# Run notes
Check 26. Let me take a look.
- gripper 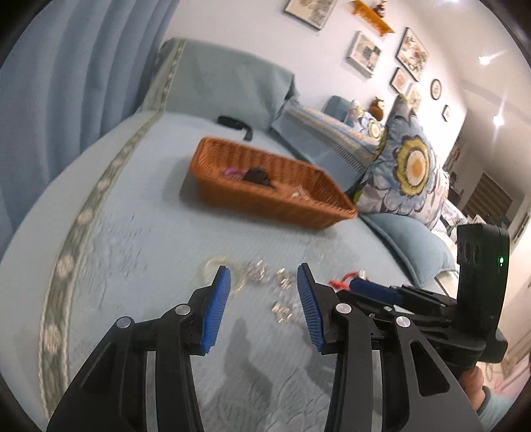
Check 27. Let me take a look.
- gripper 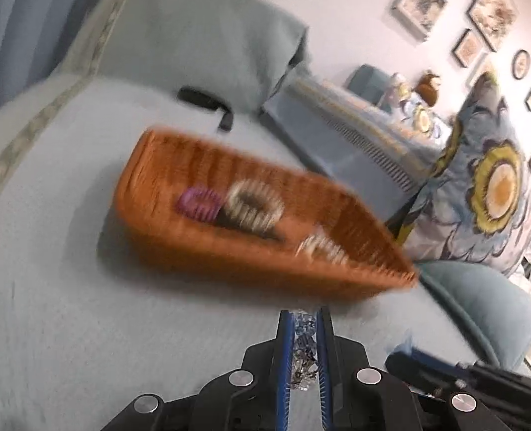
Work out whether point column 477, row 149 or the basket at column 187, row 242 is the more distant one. point column 477, row 149
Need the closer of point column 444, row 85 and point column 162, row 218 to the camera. point column 162, row 218
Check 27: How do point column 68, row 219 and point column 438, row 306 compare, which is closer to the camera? point column 68, row 219
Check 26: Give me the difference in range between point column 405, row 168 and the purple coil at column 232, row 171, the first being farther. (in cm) 7.7
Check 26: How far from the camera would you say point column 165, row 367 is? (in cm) 4.5
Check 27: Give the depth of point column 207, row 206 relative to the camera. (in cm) 30.5
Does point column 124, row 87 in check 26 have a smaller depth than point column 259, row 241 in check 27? no
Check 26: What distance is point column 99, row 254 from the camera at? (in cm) 16.6
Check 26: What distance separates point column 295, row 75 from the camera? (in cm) 112.4
